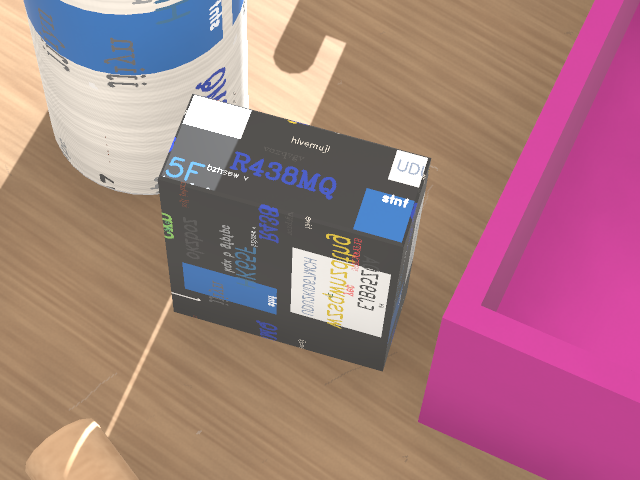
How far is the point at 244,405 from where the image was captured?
47.6 centimetres

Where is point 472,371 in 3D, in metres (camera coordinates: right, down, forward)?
(0.042, 0.036, 0.428)

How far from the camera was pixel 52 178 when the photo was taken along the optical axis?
0.51m

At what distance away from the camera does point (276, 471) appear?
0.47 meters

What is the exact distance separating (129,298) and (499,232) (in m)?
0.13

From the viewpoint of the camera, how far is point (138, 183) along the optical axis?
1.635 ft

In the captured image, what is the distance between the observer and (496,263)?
417 millimetres

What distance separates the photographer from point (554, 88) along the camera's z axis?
444 millimetres

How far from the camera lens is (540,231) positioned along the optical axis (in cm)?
50.4

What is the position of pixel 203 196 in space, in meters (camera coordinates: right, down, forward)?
(-0.031, -0.012, 0.417)

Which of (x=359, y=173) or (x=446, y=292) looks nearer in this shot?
(x=359, y=173)

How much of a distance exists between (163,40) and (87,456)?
0.393ft

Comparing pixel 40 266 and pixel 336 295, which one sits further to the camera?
pixel 40 266

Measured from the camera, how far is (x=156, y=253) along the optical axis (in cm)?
49.9

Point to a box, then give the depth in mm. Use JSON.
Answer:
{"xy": [290, 229], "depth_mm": 418}

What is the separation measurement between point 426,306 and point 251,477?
80 millimetres

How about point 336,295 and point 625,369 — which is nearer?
point 625,369

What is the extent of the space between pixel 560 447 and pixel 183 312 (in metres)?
0.13
